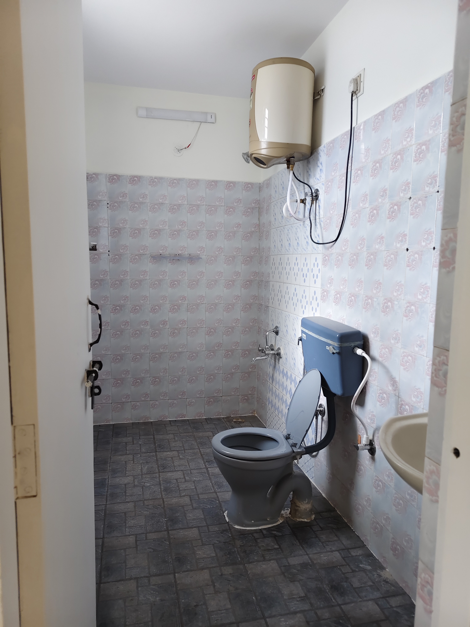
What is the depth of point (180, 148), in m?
3.398
